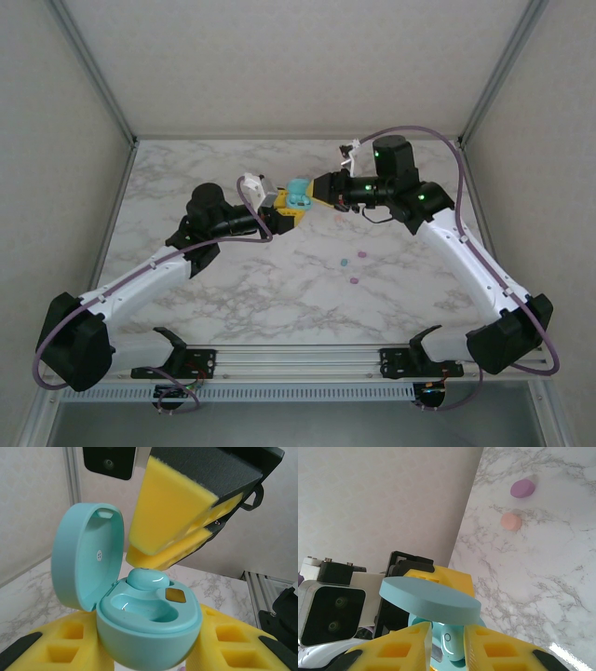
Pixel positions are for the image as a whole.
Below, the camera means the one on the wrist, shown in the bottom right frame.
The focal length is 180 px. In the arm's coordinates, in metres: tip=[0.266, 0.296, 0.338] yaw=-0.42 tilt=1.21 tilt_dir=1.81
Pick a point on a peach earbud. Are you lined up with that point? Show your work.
Peach earbud: at (511, 521)
Spot straight below the gripper: (453, 630)
Gap right in the picture ~ -0.171 m (measured parallel to the ground, though from here the point appears right of the landing spot)
Gap up in the picture ~ 0.263 m
Picture right, in the arm's axes = (cos(yaw), sin(yaw)) = (cos(-0.42), sin(-0.42)) = (0.913, -0.408)
Picture up, in the arm's axes = (-sin(yaw), cos(yaw)) = (0.408, 0.913)
Move = gap right * picture right + gap up * picture up = -0.171 * (0.913, -0.408) + 0.263 * (0.408, 0.913) = (-0.049, 0.310) m
Goal = tip + move = (0.266, 0.296) + (-0.049, 0.310) = (0.217, 0.606) m
Distance to move = sqrt((-0.049)**2 + 0.310**2) = 0.314 m
Lined up (within 0.02 m)? 0.314 >= 0.02, so no
